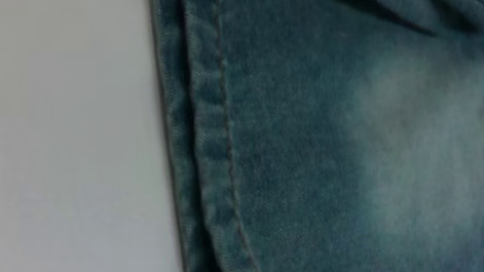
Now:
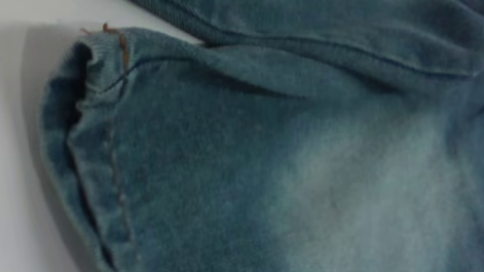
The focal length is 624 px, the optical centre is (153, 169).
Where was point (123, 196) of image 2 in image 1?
[225, 62]
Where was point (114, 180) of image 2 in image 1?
[218, 43]
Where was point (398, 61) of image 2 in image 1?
out of view
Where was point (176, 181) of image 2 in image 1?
[270, 62]
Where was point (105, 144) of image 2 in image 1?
[214, 6]
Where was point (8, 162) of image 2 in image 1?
[130, 3]
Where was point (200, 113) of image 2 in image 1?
[295, 5]
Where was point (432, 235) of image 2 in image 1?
[478, 181]
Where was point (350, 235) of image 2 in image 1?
[412, 160]
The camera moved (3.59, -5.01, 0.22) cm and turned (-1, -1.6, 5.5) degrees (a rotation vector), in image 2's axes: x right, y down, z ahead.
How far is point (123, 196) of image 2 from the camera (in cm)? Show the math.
Match in image 1: (225, 62)
Lens distortion: small
Without the rotation = (225, 62) rotated by (1, 1.6, -5.5) degrees = (232, 43)
Parallax in y = 43 − 196 = -153 px
Pixels from centre = 43 − 169 = -126 px
Depth = (focal length × move down − pixels from centre × move ahead) ÷ parallax = (624 × (-5.01) − (-126) × 0.22) ÷ (-153) = (-3126.24 − (-27.72)) ÷ (-153) = -3098.52 ÷ (-153) = 20.3 cm
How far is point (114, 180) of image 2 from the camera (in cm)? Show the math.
Match in image 1: (218, 43)
Lens distortion: small
Without the rotation = (218, 43) rotated by (1, 1.6, -5.5) degrees = (223, 25)
Parallax in y = 25 − 180 = -155 px
Pixels from centre = 25 − 169 = -144 px
Depth = (focal length × move down − pixels from centre × move ahead) ÷ parallax = (624 × (-5.01) − (-144) × 0.22) ÷ (-155) = (-3126.24 − (-31.68)) ÷ (-155) = -3094.56 ÷ (-155) = 20.0 cm
